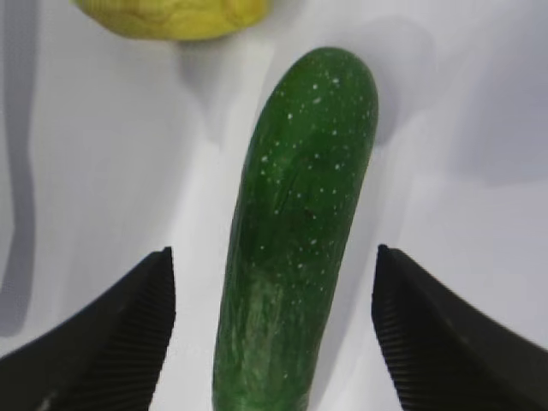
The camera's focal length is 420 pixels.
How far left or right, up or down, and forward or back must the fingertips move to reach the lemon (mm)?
left 30 millimetres, then up 68 millimetres, then forward 44 millimetres
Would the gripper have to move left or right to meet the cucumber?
right
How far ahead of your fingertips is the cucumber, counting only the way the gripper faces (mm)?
about 25 millimetres
